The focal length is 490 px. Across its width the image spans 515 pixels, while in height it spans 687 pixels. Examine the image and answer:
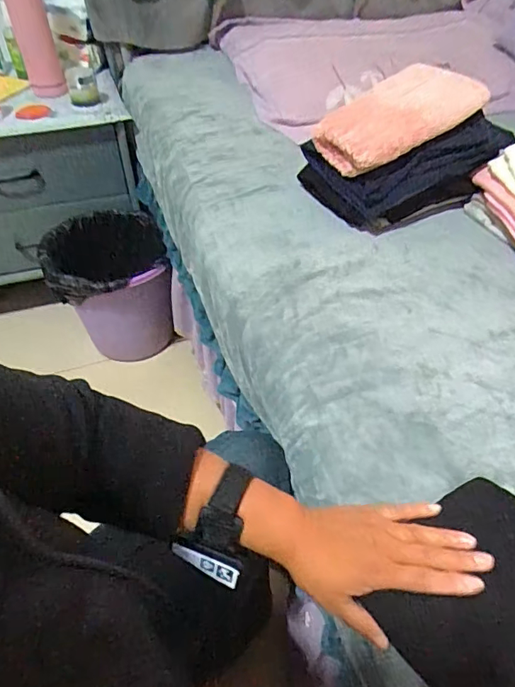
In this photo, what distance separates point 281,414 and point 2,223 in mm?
915

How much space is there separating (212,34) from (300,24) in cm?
20.0

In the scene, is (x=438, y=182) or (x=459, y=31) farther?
(x=459, y=31)

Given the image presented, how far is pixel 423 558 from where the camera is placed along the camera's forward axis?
376 mm

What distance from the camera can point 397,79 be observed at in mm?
744

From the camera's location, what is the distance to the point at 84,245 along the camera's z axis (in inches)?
48.95

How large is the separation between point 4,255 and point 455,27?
3.812 feet

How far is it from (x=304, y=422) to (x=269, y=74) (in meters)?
0.920

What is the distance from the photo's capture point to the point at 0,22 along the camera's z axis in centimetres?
110.3

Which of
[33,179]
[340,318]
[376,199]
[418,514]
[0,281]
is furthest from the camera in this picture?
[0,281]

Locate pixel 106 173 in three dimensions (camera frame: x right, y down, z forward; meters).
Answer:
(-0.335, -0.376, 1.152)

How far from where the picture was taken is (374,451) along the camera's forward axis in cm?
47.8

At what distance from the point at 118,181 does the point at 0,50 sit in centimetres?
36.8

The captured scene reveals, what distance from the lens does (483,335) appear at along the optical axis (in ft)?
1.939

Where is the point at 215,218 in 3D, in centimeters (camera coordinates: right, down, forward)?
(-6.4, -19.1, 77.9)

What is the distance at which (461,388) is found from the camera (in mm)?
526

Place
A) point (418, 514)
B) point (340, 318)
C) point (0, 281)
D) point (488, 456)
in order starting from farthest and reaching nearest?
point (0, 281)
point (340, 318)
point (488, 456)
point (418, 514)

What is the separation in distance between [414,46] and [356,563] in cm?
118.5

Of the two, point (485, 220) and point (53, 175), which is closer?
point (485, 220)

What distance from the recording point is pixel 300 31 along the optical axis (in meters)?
1.152

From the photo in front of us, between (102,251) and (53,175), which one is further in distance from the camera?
(102,251)

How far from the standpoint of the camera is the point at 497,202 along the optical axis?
74.0cm

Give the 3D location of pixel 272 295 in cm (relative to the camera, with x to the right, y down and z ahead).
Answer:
(2.0, -6.1, 64.6)
